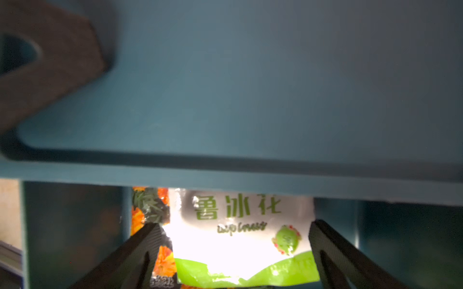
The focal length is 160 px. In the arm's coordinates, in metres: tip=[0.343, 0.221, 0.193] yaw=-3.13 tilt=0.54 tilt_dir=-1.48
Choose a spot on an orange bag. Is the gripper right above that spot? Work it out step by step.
Orange bag: at (163, 262)
Going straight down, the gripper lands at: (234, 218)
Gap right in the image ≈ -0.055 m
Gap up in the image ≈ -0.034 m
Image right, in the arm's axes = (cos(yaw), sin(yaw)) = (cos(-3.13), sin(-3.13)) = (-1.000, -0.012)
Image up, in the arm's axes = (-sin(yaw), cos(yaw)) = (0.012, -1.000)
Move = gap right × image right + gap up × image up = -0.055 × (-1.000, -0.012) + (-0.034) × (0.012, -1.000) = (0.055, 0.035) m
New position = tip + move = (0.343, 0.221) + (0.055, 0.035) = (0.398, 0.256) m
Distance to move = √(0.055² + 0.035²) = 0.065 m
Lined up (within 0.02 m)? 0.065 ≥ 0.02, so no
